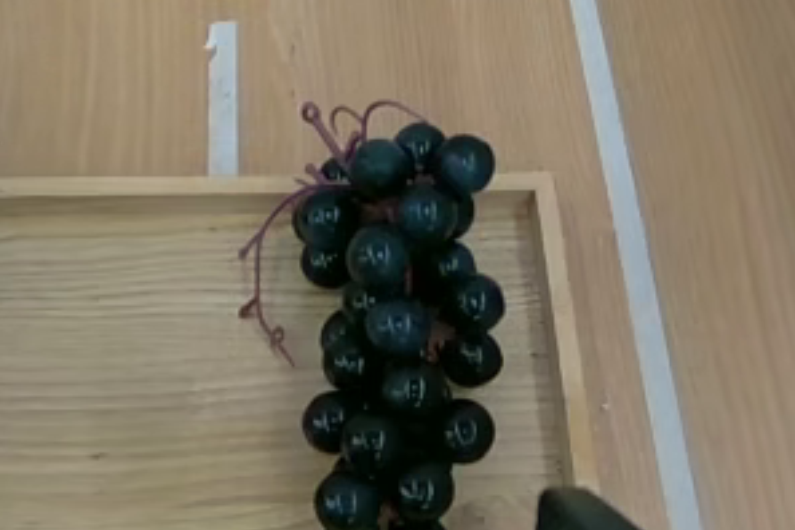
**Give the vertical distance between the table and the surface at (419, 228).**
68 millimeters

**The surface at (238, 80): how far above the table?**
0 millimeters

